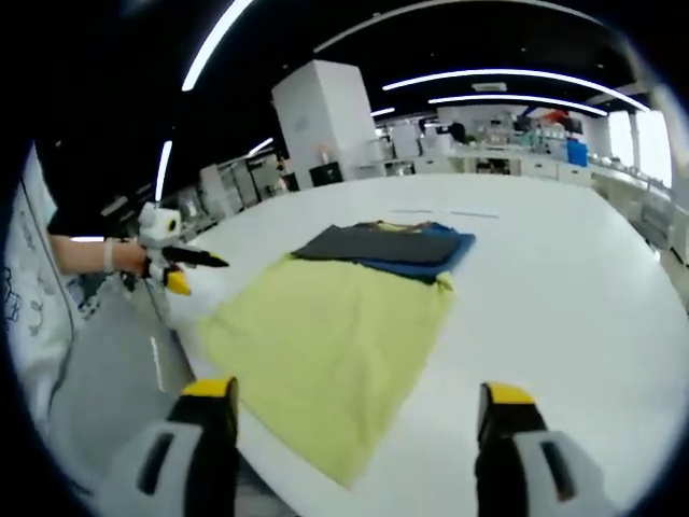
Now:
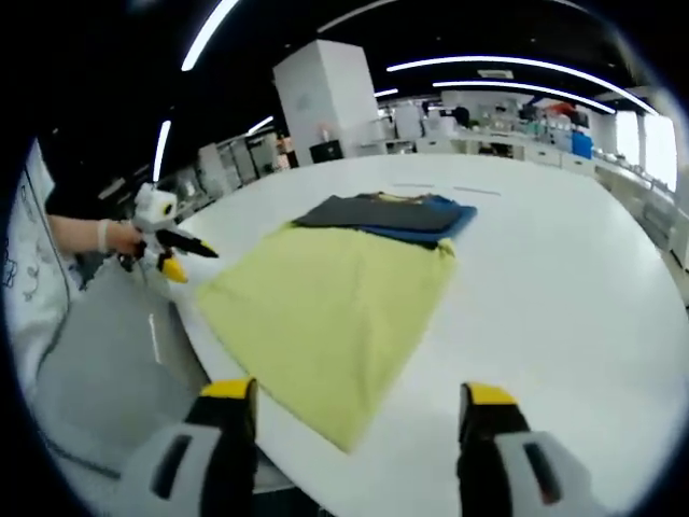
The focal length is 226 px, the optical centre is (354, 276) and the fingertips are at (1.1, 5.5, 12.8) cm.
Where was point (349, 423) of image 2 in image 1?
[347, 458]
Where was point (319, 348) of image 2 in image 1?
[317, 385]
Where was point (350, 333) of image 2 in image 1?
[349, 370]
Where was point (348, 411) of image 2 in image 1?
[346, 446]
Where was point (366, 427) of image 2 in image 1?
[366, 461]
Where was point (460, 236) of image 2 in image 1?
[458, 268]
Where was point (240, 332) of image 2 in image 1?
[241, 366]
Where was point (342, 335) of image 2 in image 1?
[341, 372]
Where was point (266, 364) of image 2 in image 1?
[265, 399]
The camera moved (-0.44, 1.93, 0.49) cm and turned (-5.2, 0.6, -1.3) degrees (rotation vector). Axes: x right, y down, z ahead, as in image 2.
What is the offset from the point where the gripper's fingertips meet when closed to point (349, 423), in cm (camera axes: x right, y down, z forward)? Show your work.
Match in image 1: (347, 458)
Lens distortion: too large to triangulate
Depth ≈ 13.9 cm
Right of the camera ≈ -0.4 cm
Down from the camera ≈ 10.7 cm
Offset = (right, down, depth) - fingertips = (-0.4, 10.7, 13.9) - (1.1, 5.5, 12.8) = (-1.5, 5.2, 1.1) cm
Is that point where the fingertips would close? no
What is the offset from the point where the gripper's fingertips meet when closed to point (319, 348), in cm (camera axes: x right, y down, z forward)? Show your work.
Match in image 1: (317, 385)
Lens distortion: too large to triangulate
Depth ≈ 20.0 cm
Right of the camera ≈ -3.3 cm
Down from the camera ≈ 6.7 cm
Offset = (right, down, depth) - fingertips = (-3.3, 6.7, 20.0) - (1.1, 5.5, 12.8) = (-4.4, 1.2, 7.2) cm
Is that point where the fingertips would close? no
